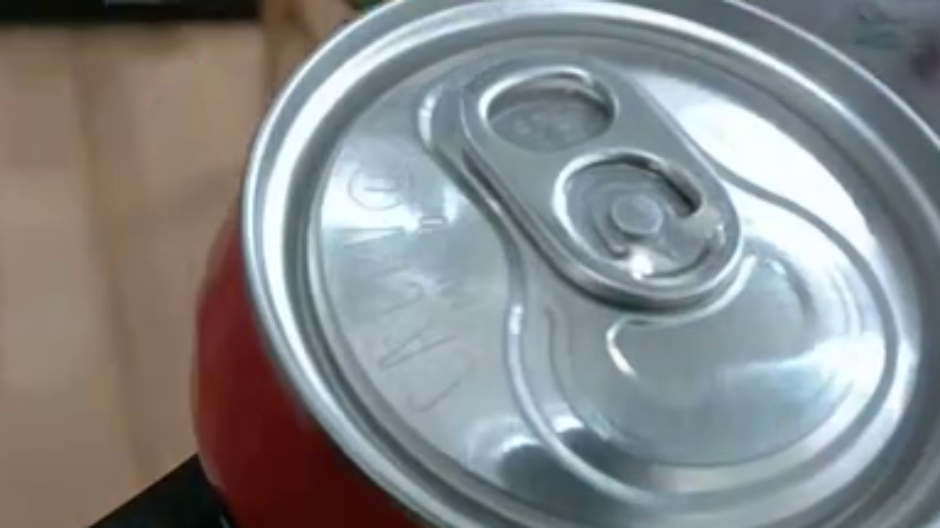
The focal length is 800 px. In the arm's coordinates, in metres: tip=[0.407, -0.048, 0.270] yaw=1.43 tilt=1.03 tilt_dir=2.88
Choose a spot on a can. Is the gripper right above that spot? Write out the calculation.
Can: pixel (609, 394)
Going straight down, the gripper lands at: (533, 472)
Error right in the image ≈ -0.007 m, after correcting for the viewing angle (in raw pixels, the point is right of the landing spot)
Error up in the image ≈ -0.017 m, after correcting for the viewing angle (in raw pixels, the point is above the landing spot)
Image right, in the arm's axes = (cos(yaw), sin(yaw)) = (cos(1.43), sin(1.43)) = (0.140, 0.990)
Image up, in the arm's axes = (-sin(yaw), cos(yaw)) = (-0.990, 0.140)
Move = error right · image right + error up · image up = -0.007 · (0.140, 0.990) + (-0.017) · (-0.990, 0.140) = (0.016, -0.009) m
Target = tip + move = (0.407, -0.048) + (0.016, -0.009) = (0.423, -0.057) m
Length of the move = √(0.016² + (-0.009)²) = 0.018 m
Lined up (within 0.02 m)? 0.018 < 0.02, so yes
